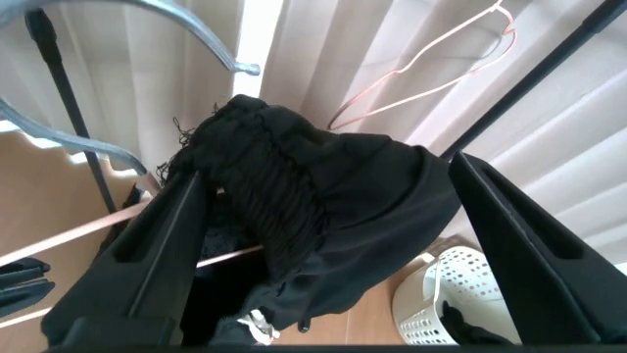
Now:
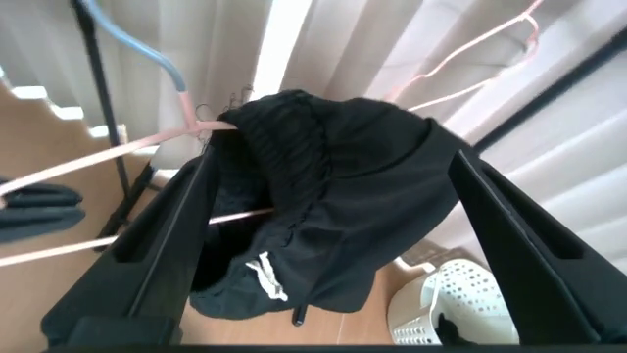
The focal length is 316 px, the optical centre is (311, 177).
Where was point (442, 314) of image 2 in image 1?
[445, 302]
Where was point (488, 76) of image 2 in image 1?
[464, 70]
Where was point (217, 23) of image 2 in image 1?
[189, 38]
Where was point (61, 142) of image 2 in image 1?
[41, 173]
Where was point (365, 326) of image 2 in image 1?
[372, 322]
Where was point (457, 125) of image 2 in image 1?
[440, 116]
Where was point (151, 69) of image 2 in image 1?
[126, 91]
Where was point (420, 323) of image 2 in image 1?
[425, 315]
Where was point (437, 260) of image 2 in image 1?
[435, 250]
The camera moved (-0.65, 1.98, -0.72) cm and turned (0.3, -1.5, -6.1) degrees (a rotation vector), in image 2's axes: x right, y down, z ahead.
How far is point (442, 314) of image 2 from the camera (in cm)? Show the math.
Match in image 1: (445, 302)
Lens distortion: small
Corrected for the turn = (445, 302) rotated by (-0.3, 1.5, 6.1) degrees = (441, 319)
Shift in y = 319 - 314 = 5 px, too small to triangulate
Depth ≈ 128.4 cm
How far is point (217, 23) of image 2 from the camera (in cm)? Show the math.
Match in image 1: (189, 38)
Lens distortion: small
Corrected for the turn = (189, 38) rotated by (-0.3, 1.5, 6.1) degrees = (214, 30)
Shift in y = 30 - 23 = 7 px, too small to triangulate
Depth ≈ 71.6 cm
